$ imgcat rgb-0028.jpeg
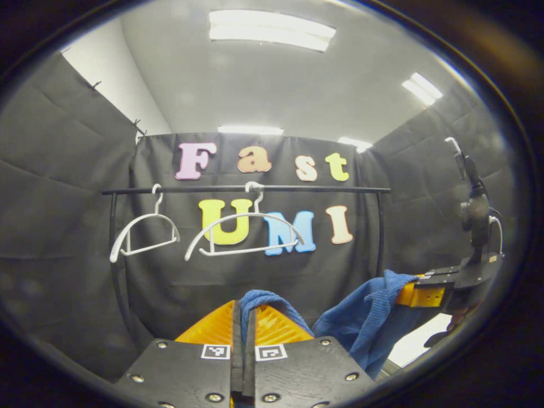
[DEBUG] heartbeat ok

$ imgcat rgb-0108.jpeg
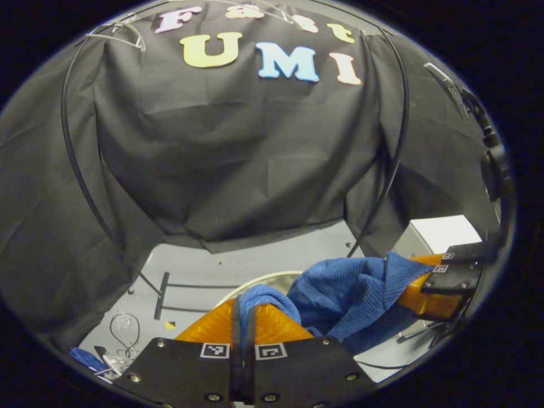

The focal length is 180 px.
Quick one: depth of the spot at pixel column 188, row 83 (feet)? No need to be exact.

2

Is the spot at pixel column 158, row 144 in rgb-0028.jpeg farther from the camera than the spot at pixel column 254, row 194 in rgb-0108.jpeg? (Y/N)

Y

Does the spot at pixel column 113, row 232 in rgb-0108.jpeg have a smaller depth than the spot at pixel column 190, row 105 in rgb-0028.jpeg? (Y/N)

Y

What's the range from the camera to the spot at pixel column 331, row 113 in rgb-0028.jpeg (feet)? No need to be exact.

8

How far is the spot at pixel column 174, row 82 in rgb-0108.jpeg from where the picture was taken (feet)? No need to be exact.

2

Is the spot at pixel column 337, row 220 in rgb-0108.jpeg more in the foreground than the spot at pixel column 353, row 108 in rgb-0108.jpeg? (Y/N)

N

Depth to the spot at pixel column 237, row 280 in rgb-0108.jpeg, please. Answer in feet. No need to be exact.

3

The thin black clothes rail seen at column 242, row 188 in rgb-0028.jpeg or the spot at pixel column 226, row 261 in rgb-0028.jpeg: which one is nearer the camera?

thin black clothes rail seen at column 242, row 188 in rgb-0028.jpeg

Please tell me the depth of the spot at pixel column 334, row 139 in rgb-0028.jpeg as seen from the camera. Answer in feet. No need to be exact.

9

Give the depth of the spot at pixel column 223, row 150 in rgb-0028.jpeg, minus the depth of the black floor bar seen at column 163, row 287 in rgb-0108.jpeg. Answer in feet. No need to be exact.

2

